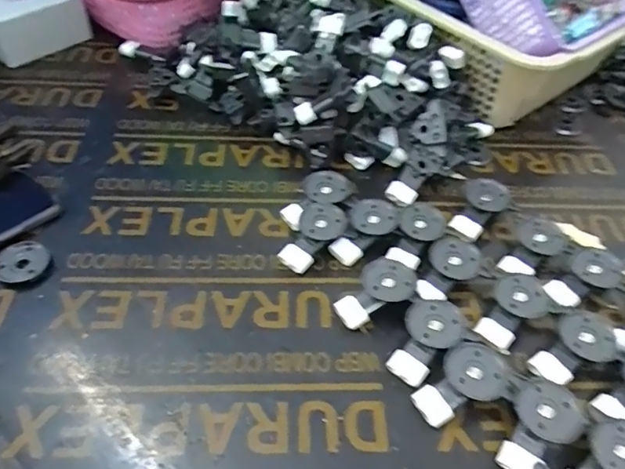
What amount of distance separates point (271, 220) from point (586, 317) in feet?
0.929

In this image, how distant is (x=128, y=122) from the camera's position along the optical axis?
56.6 cm

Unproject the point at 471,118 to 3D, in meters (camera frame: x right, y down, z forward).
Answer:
(0.183, -0.133, 0.572)

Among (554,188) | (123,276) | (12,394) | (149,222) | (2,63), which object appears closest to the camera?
(12,394)

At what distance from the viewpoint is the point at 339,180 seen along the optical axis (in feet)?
1.569

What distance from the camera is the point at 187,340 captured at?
39.4 cm

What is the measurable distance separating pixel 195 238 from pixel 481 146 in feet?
1.127

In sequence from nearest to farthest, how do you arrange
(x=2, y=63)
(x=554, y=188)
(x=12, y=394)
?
(x=12, y=394) < (x=554, y=188) < (x=2, y=63)

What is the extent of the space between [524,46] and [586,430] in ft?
1.256

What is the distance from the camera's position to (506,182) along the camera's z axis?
54.3cm

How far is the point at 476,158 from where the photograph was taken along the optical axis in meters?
0.565

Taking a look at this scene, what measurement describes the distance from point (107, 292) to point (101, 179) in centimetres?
14.3

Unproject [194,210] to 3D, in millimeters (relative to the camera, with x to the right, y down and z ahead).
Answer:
(-116, -23, 485)

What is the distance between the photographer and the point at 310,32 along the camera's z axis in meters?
0.550

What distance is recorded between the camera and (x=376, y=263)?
1.367 feet

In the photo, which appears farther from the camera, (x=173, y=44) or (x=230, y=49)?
(x=173, y=44)

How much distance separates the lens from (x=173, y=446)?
1.120 feet

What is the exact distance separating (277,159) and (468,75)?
0.782 ft

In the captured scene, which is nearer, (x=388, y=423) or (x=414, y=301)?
(x=388, y=423)

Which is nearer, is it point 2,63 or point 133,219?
point 133,219

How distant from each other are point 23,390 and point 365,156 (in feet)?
1.215

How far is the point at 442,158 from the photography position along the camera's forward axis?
0.523 m

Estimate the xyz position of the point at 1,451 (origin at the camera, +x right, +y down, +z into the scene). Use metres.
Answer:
(-0.207, 0.144, 0.330)
